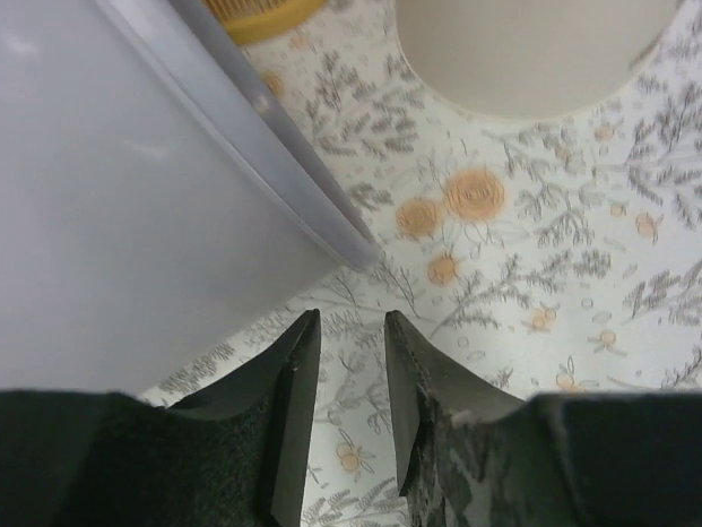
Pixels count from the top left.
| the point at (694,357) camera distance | 25 centimeters |
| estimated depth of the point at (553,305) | 27 centimeters |
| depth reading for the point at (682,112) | 29 centimeters |
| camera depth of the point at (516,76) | 26 centimeters |
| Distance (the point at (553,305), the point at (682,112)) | 16 centimeters |
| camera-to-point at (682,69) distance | 29 centimeters |
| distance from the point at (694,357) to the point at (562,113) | 17 centimeters |
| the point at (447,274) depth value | 29 centimeters |
